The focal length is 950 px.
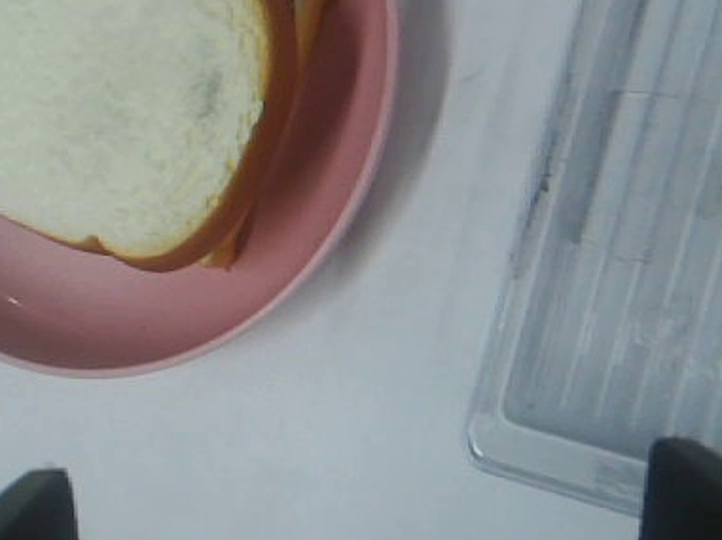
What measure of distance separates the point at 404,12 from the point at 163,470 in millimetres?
179

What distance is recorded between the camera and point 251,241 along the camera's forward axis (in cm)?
32.1

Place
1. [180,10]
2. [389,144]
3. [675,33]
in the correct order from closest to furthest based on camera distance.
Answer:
[180,10], [675,33], [389,144]

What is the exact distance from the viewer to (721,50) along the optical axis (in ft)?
0.960

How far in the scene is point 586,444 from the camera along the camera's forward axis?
30.5cm

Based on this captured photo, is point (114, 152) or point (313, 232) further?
point (313, 232)

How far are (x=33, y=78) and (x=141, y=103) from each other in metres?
0.035

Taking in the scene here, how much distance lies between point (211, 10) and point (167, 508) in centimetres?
17.4

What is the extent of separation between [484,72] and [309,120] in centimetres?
5.9

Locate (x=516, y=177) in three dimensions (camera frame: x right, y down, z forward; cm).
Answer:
(5.0, -3.0, 30.8)

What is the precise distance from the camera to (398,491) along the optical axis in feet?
1.043

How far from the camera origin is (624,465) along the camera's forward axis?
303 millimetres

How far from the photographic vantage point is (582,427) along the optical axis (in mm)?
305

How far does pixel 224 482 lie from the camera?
1.084 ft

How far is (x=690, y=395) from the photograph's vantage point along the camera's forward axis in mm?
298

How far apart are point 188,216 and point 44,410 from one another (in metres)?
0.118

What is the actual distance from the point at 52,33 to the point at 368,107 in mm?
96

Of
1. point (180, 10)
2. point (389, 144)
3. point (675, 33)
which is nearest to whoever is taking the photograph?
point (180, 10)

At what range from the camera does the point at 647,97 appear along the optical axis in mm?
298

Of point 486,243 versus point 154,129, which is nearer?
point 154,129

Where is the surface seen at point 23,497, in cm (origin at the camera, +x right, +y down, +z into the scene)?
(-3.8, 2.5, 10.5)

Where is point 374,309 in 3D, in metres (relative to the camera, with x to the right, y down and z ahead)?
(0.004, 0.013, 0.319)

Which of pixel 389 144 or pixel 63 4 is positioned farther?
pixel 389 144
